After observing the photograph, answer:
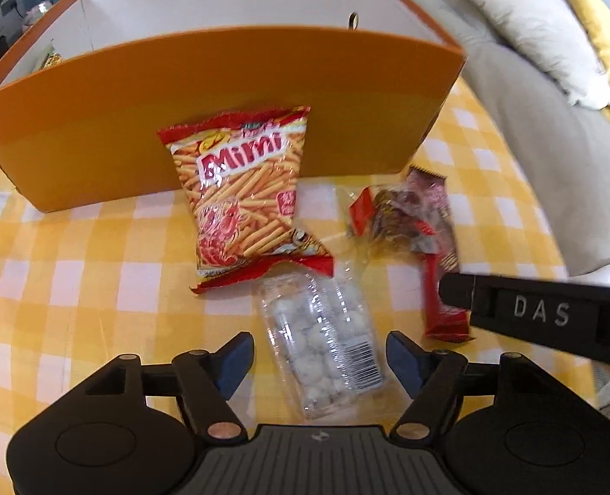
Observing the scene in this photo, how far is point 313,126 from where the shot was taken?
0.181 metres

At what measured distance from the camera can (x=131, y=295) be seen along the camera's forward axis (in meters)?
0.172

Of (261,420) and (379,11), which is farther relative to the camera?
(379,11)

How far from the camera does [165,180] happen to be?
0.641 feet

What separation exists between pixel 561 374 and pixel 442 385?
20.3 cm

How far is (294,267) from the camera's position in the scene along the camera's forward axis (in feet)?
0.567

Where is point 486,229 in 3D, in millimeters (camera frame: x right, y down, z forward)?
(143, -16, 226)

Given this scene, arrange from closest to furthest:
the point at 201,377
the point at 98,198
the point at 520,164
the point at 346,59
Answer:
the point at 201,377 < the point at 346,59 < the point at 98,198 < the point at 520,164

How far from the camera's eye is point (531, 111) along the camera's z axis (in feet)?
1.308

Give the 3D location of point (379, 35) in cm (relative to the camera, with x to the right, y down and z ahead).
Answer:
(3.5, -10.4, 12.9)

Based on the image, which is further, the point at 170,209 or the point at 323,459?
the point at 170,209

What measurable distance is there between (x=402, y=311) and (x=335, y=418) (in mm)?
77

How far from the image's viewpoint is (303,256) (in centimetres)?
17.0

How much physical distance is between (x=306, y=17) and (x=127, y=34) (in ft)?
0.648

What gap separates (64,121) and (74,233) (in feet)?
0.281

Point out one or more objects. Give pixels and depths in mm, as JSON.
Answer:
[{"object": "orange box", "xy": [104, 138], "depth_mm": 149}]

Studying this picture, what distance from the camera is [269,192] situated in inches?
6.20

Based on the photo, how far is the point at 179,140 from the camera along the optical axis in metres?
0.162
